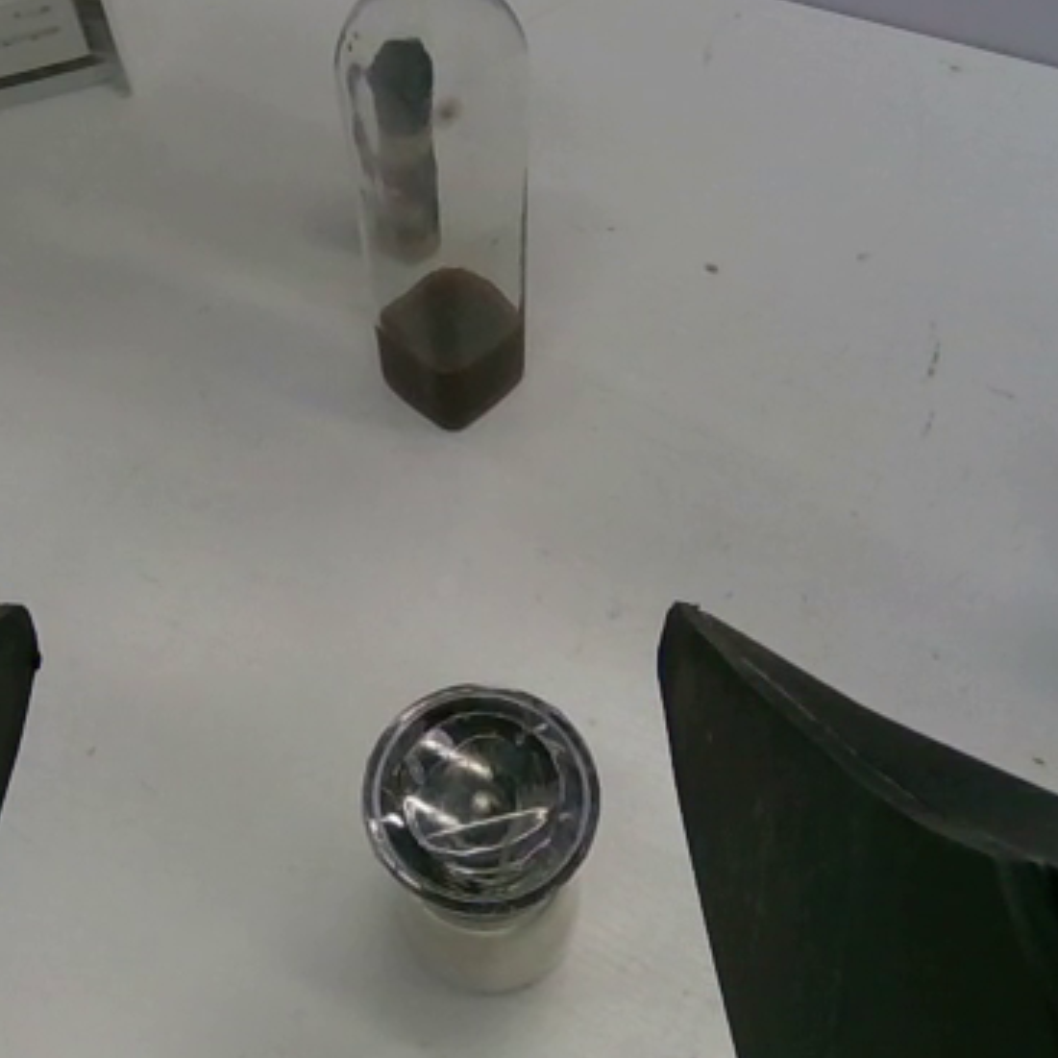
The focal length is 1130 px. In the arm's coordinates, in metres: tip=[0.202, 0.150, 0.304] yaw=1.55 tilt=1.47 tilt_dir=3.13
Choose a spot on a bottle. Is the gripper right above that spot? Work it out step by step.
Bottle: at (433, 145)
Going straight down, the gripper lands at: (451, 1015)
Gap right in the image ≈ 0.008 m
Gap up in the image ≈ 0.250 m
Image right, in the arm's axes = (cos(yaw), sin(yaw)) = (cos(1.55), sin(1.55)) = (0.021, 1.000)
Image up, in the arm's axes = (-sin(yaw), cos(yaw)) = (-1.000, 0.021)
Move = gap right × image right + gap up × image up = 0.008 × (0.021, 1.000) + 0.250 × (-1.000, 0.021) = (-0.250, 0.013) m
Target = tip + move = (0.202, 0.150) + (-0.250, 0.013) = (-0.048, 0.163) m
Distance to move = √((-0.250)² + 0.013²) = 0.250 m
Lined up (within 0.02 m)? 0.250 ≥ 0.02, so no
